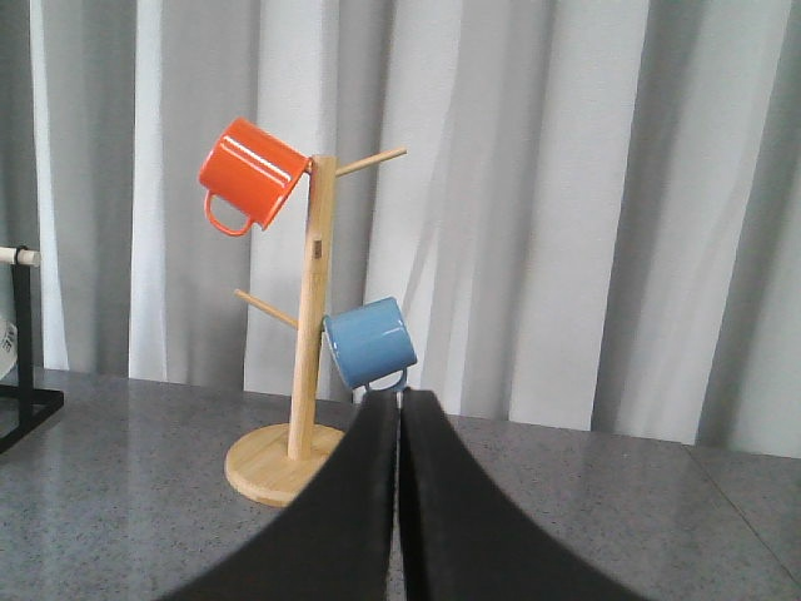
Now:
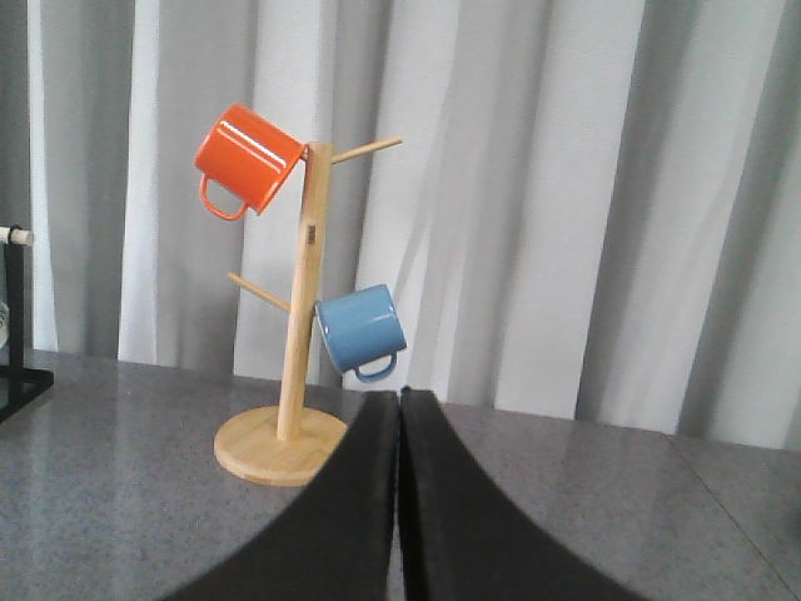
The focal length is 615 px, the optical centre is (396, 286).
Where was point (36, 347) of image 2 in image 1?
[47, 366]
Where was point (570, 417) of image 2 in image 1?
[586, 429]
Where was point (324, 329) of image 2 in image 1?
[333, 345]
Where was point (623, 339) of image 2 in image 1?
[640, 348]
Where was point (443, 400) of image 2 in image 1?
[456, 411]
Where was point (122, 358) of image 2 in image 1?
[132, 376]
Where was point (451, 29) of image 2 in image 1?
[456, 37]
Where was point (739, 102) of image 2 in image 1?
[753, 103]
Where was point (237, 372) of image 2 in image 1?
[247, 388]
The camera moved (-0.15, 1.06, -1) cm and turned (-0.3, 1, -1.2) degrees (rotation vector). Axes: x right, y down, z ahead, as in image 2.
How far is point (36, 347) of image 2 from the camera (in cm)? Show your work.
In image 1: (47, 366)
Lens distortion: small
With the camera's turn undone = (47, 366) rotated by (0.3, -1, 1.2) degrees = (31, 356)
Disparity in y = 356 - 347 = 9 px, too small to triangulate
Estimated depth ≈ 74.3 cm
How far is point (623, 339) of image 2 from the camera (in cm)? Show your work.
In image 1: (640, 348)
Lens distortion: small
With the camera's turn undone = (640, 348) rotated by (0.3, -1, 1.2) degrees = (626, 349)
Disparity in y = 349 - 339 = 10 px
Pixels from centre = 349 - 286 = 63 px
Depth = (focal length × move down - pixels from centre × move ahead) / disparity = (615 × 1.06 - 63 × (-1)) / 10 = (651.9 - (-63)) / 10 = 714.9 / 10 = 71.5 cm
